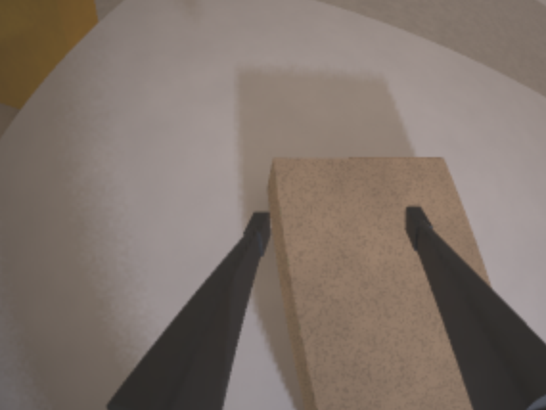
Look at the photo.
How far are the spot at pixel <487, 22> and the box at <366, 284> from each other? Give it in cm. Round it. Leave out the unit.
277

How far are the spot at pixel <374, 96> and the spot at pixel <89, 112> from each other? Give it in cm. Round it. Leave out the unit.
33

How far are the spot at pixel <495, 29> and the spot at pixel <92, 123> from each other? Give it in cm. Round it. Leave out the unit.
275

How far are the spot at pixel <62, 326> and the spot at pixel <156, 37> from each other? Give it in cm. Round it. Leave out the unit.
34

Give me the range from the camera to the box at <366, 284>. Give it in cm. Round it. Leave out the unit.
22

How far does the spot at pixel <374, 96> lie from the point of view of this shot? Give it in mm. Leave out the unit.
375

